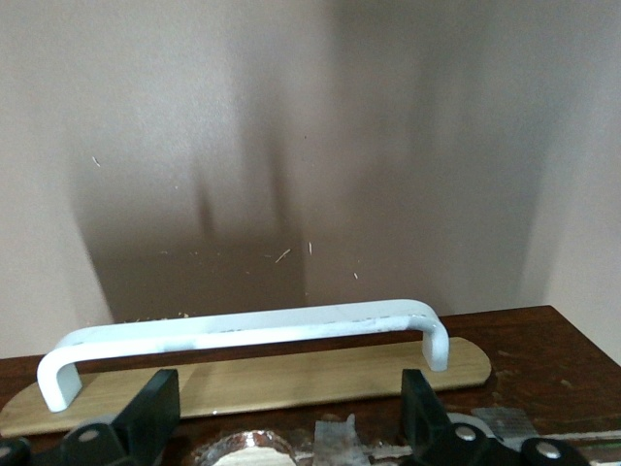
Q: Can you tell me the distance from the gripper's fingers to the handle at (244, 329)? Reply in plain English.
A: The distance separating the handle at (244, 329) from the fingertips is 3.3 cm.
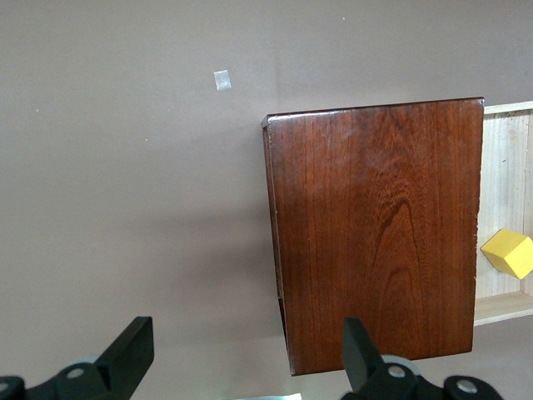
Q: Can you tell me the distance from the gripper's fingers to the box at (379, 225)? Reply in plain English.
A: The distance separating the box at (379, 225) from the fingertips is 27.7 cm.
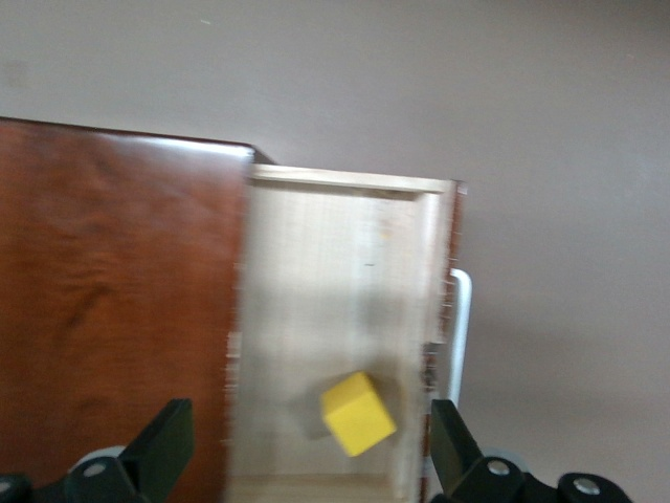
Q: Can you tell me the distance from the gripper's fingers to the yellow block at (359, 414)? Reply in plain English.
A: The distance separating the yellow block at (359, 414) from the fingertips is 22.8 cm.
